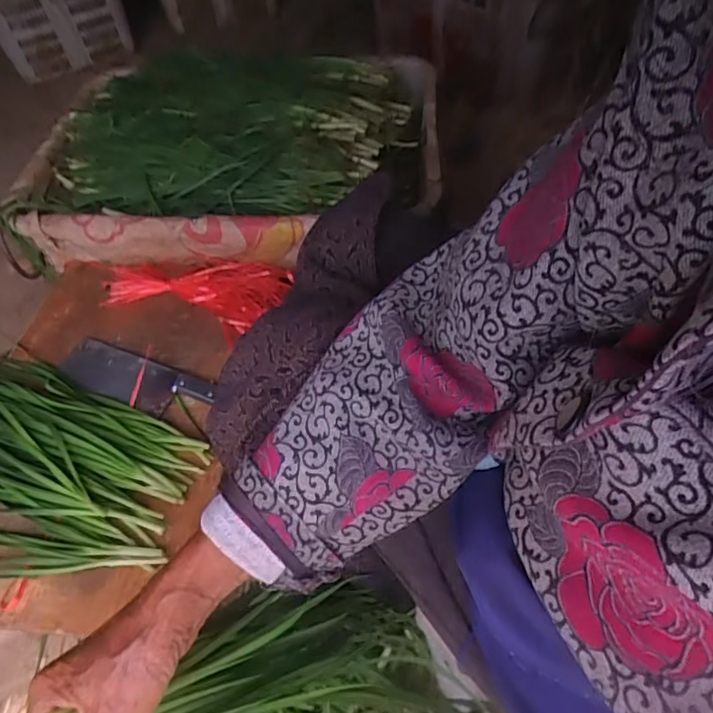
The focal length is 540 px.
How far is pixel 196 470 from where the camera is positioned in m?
0.637

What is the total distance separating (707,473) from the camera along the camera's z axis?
0.201 m

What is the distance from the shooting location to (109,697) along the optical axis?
0.305 metres

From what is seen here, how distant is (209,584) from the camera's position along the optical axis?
342 millimetres

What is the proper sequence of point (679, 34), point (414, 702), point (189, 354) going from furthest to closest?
point (189, 354) > point (414, 702) > point (679, 34)

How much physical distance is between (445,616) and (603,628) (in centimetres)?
17.0

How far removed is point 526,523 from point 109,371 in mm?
623

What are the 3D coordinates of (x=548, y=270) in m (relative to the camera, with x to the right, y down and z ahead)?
(0.094, -0.042, 0.262)

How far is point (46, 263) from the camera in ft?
3.025

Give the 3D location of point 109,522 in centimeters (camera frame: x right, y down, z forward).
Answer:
(-27.4, 18.4, 59.5)

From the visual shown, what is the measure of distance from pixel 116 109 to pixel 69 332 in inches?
15.66

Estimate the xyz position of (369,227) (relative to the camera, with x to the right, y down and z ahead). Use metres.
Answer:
(0.013, -0.130, 0.541)

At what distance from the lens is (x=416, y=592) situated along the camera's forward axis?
15.62 inches

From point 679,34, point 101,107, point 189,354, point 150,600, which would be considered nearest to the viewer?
point 679,34

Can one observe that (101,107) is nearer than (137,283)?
No

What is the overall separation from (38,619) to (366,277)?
1.599ft

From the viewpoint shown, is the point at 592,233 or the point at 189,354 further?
the point at 189,354

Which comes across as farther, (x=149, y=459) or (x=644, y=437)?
(x=149, y=459)

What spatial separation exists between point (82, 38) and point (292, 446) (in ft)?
7.985

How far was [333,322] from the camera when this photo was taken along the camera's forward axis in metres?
0.466

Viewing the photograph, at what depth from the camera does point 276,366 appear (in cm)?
45.3

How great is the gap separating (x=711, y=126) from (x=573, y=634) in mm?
217

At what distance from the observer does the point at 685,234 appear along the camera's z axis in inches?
7.75
